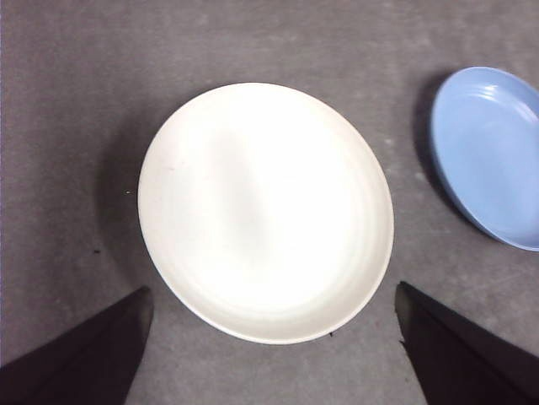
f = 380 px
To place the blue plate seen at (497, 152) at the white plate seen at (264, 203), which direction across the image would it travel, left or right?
left

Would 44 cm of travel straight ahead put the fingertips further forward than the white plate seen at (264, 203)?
Yes

